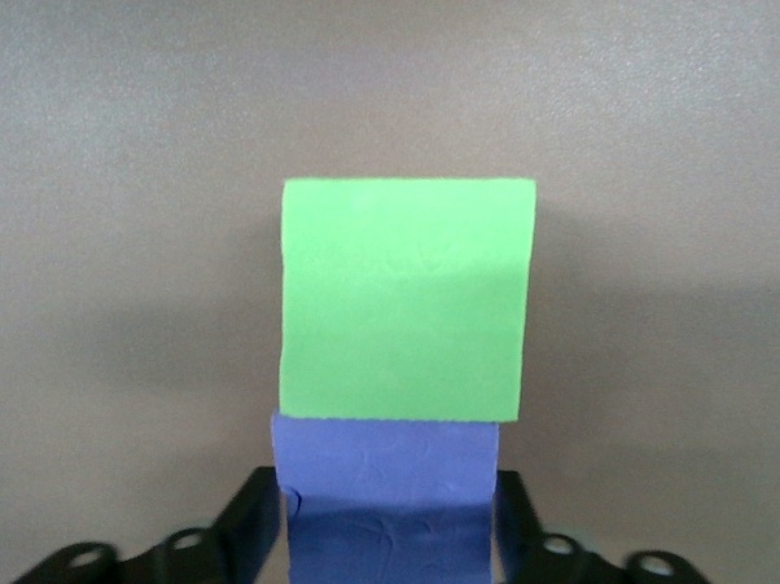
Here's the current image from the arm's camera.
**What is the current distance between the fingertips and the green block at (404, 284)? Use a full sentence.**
The separation between the fingertips and the green block at (404, 284) measures 3.3 in.

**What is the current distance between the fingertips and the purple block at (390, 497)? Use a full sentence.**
The separation between the fingertips and the purple block at (390, 497) measures 1.3 in.

